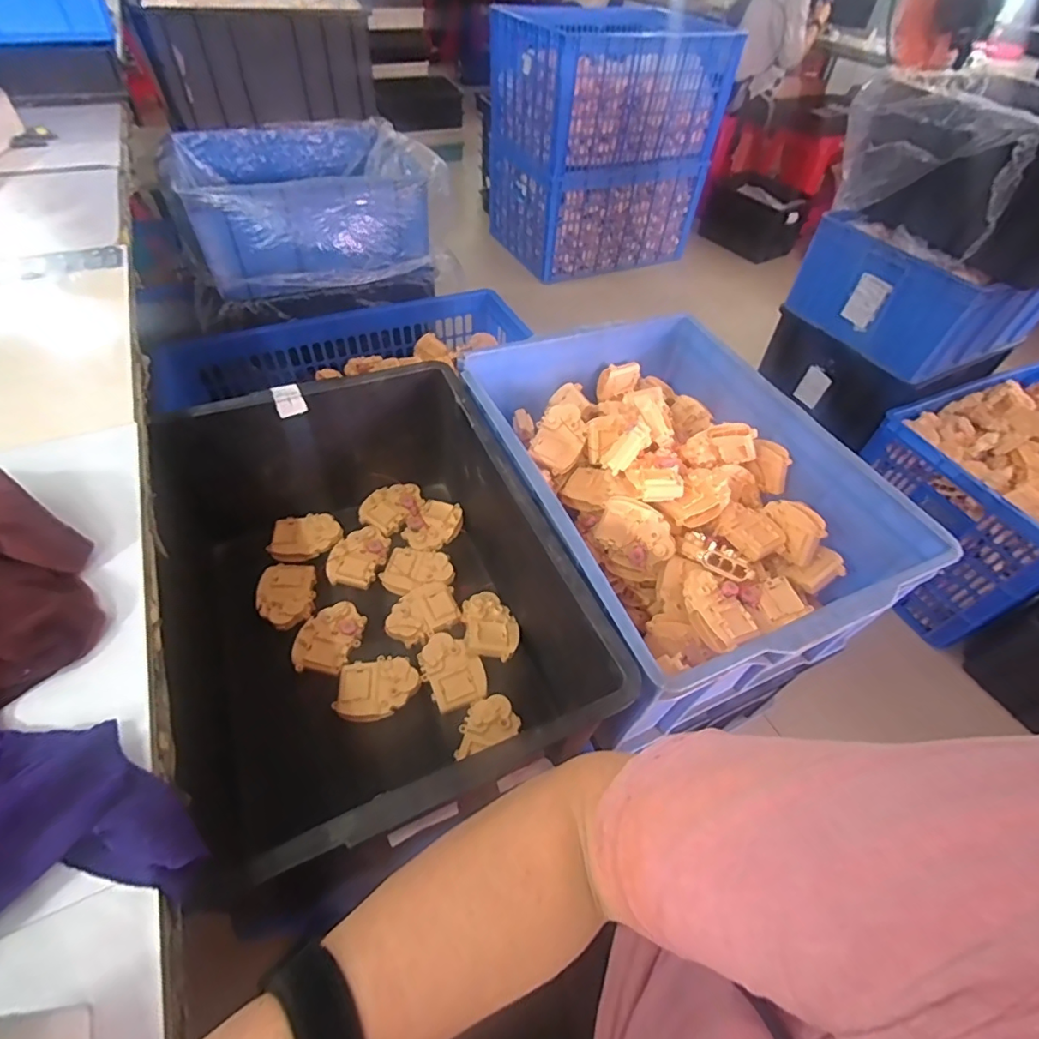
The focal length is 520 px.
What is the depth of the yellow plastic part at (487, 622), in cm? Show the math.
Endpoints: (489, 591), (489, 658)
True size ≈ 8.8 cm
Size in pixels = 658 - 591 = 67 px
Distance = focal length · true size / size in pixels = 520 · 8.8 / 67 = 68.3 cm
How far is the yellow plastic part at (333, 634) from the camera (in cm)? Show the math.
Endpoints: (350, 602), (301, 671)
True size ≈ 10.9 cm
Size in pixels = √((350 - 301)² + (671 - 602)²) = 85 px
Distance = focal length · true size / size in pixels = 520 · 10.9 / 85 = 66.7 cm
